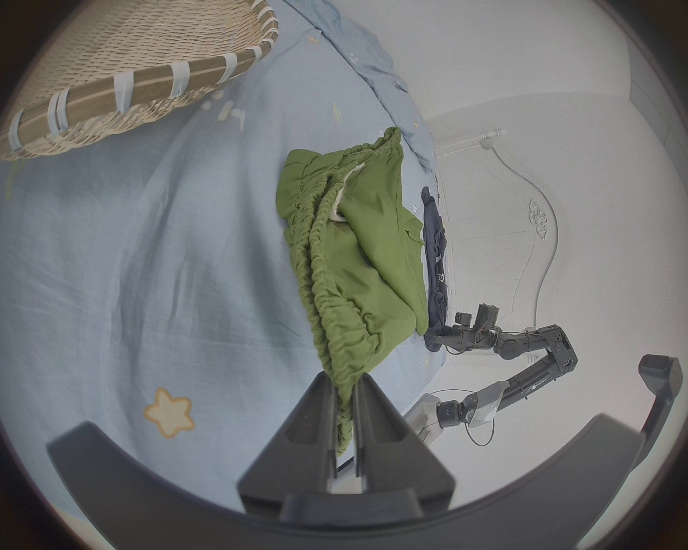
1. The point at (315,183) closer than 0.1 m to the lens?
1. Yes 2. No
2
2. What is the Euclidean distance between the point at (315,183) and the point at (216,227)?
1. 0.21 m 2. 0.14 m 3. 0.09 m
3
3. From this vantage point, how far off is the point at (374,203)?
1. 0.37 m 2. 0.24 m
2
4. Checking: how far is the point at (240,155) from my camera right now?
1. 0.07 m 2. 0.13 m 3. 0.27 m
2
